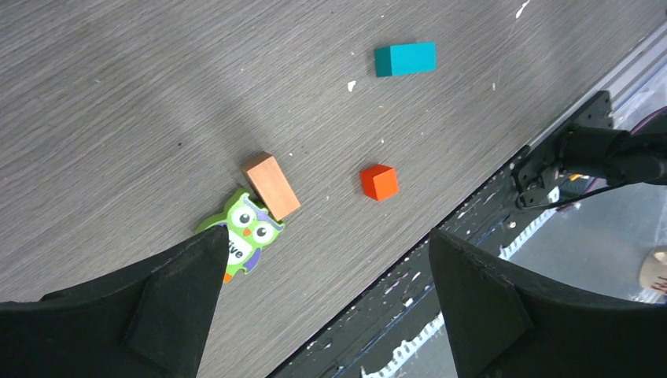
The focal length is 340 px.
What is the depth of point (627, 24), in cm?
46.8
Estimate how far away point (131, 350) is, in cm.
7.7
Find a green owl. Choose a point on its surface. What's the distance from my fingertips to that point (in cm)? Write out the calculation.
Where the fingertips would meet: pixel (327, 232), depth ≈ 14.9 cm
Green owl: pixel (253, 227), depth ≈ 27.8 cm
Ahead = object depth − fingertip depth = 27.8 − 14.9 = 12.9 cm
Right of the fingertips ≈ -6.3 cm
Down from the fingertips ≈ 1.2 cm
Distance = √(ahead² + right² + down²) = √(12.9² + (-6.3)² + 1.2²) = 14.4 cm
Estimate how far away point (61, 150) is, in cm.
22.4
